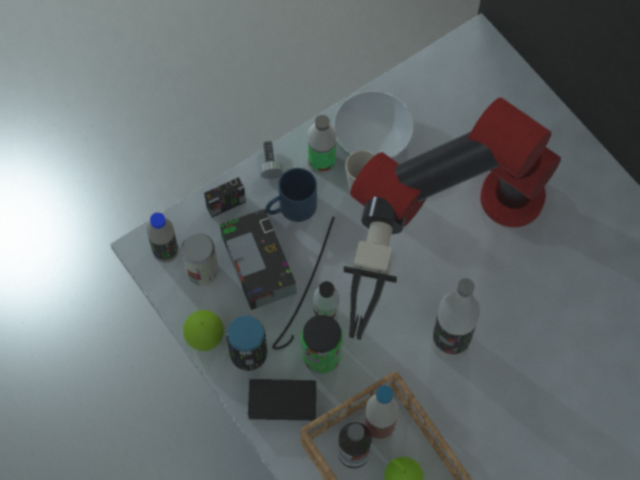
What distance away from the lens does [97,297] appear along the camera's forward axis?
10.989 feet

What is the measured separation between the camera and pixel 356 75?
11.904 ft

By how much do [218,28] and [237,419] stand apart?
1.519m

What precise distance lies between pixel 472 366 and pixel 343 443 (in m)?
0.339

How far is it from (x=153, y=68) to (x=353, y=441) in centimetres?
161.8

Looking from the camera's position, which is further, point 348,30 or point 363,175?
point 348,30

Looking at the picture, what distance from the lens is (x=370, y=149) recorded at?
2758mm

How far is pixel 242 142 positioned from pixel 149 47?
408 millimetres

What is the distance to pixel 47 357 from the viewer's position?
328.2cm

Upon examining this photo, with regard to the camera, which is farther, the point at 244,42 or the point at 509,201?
the point at 244,42

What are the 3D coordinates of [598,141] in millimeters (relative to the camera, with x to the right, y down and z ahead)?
(597, -211, 2772)

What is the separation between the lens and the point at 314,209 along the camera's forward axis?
2.682 m

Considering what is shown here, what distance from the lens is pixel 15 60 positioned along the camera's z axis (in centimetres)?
364.5

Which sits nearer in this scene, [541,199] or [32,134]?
[541,199]

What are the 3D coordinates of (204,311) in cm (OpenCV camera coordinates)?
(-22.7, 14.0, 254.0)

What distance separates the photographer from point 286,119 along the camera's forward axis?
356.9 cm

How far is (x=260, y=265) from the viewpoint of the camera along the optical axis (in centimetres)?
258.6
